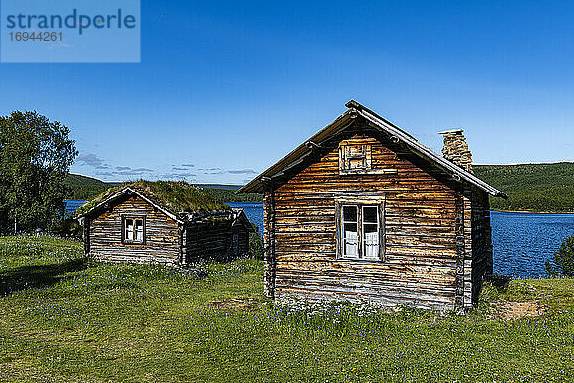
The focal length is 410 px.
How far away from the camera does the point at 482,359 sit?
969 centimetres

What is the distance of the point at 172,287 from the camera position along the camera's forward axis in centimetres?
1966

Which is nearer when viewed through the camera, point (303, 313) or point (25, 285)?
point (303, 313)

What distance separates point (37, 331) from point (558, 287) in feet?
69.0

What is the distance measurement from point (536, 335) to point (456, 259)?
2933mm

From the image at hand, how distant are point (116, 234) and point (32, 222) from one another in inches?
1149

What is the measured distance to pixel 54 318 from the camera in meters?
14.0

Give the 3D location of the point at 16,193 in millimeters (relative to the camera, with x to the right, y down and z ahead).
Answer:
(-31321, 288, 47756)

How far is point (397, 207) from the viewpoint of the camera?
1399 centimetres

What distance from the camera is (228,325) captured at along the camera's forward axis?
12.9 metres

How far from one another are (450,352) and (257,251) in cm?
2876

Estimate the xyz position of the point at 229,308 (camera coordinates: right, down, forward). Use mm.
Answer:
(-2111, 4320, 15207)

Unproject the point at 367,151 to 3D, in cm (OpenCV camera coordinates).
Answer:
(280, -141, 1432)

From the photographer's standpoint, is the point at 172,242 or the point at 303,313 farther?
the point at 172,242

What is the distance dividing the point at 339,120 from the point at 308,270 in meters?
5.57

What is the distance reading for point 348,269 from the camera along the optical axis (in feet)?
47.7

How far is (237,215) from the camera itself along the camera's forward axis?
30.0m

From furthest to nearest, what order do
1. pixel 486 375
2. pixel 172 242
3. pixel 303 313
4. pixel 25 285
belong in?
pixel 172 242
pixel 25 285
pixel 303 313
pixel 486 375

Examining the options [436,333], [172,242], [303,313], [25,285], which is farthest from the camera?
[172,242]

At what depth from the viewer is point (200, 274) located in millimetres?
22307

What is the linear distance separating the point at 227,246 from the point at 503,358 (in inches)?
861

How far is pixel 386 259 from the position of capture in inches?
555

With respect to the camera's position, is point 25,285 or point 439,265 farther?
point 25,285
